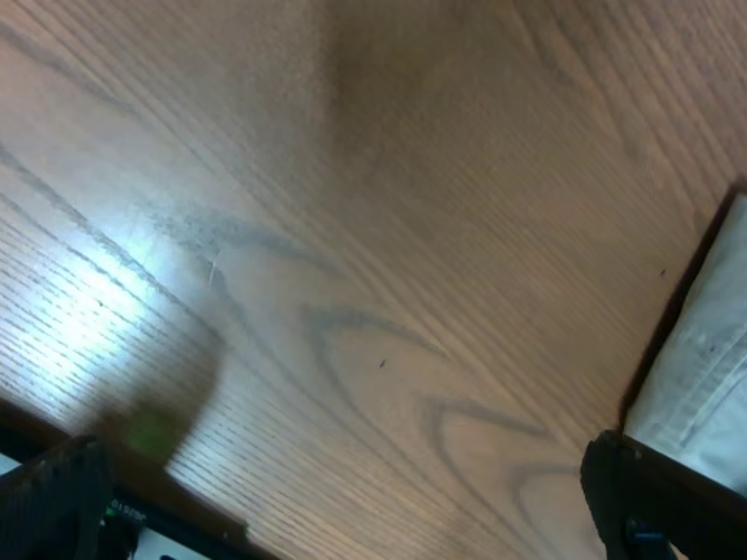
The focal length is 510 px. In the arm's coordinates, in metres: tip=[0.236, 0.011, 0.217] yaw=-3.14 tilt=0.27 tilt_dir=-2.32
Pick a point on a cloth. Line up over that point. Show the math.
Cloth: pixel (738, 409)
Spot straight below the gripper: (278, 241)
Gap right in the picture ≈ 0.307 m
Gap up in the picture ≈ -0.114 m
Picture right, in the arm's axes = (cos(yaw), sin(yaw)) = (cos(-3.14), sin(-3.14)) = (-1.000, -0.002)
Picture up, in the arm's axes = (-sin(yaw), cos(yaw)) = (0.002, -1.000)
Move = gap right × picture right + gap up × picture up = 0.307 × (-1.000, -0.002) + (-0.114) × (0.002, -1.000) = (-0.307, 0.113) m
Goal = tip + move = (0.236, 0.011) + (-0.307, 0.113) = (-0.071, 0.124) m
Distance to move = √((-0.307)² + 0.113²) = 0.327 m
Lined up to begin with (within 0.02 m)? 0.327 ≥ 0.02, so no
